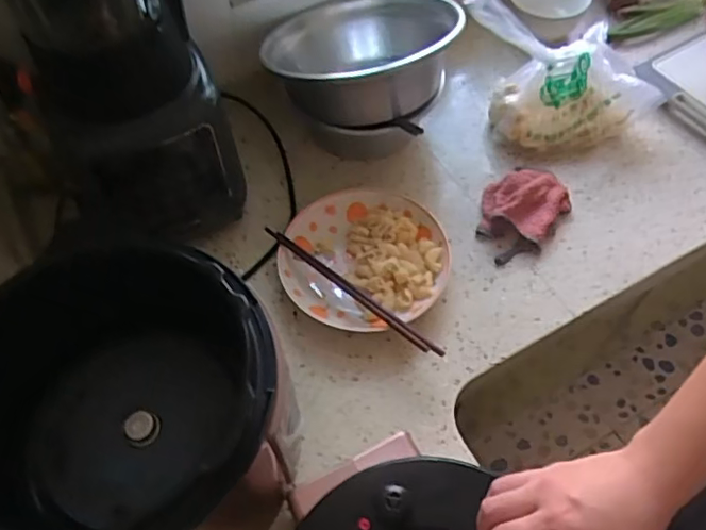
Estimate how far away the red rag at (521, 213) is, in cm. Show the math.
Edges: (516, 168), (516, 255)
Real size ≈ 10.9 cm
Size in the image = 255 − 168 = 87 px
Focal length ≈ 630 px
Depth = focal length × real size / size in the image = 630 × 10.9 / 87 = 78.9 cm
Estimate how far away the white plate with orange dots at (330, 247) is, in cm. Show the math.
Edges: (276, 261), (451, 261)
Real size ≈ 21.1 cm
Size in the image = 451 − 276 = 175 px
Depth = focal length × real size / size in the image = 630 × 21.1 / 175 = 76.0 cm
